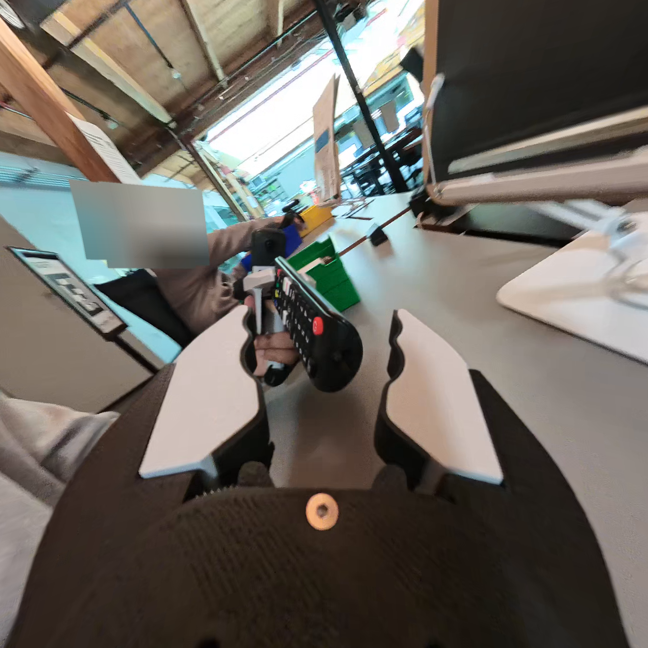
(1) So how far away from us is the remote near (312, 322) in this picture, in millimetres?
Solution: About 152 mm.
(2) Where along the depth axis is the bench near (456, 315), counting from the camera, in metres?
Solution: About 0.322 m.
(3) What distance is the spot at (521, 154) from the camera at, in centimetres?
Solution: About 16.8 cm.
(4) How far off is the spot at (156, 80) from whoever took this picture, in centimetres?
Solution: About 422.9 cm.
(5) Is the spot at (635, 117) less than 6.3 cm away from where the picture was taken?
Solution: No.
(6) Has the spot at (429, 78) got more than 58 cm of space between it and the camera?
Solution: No.
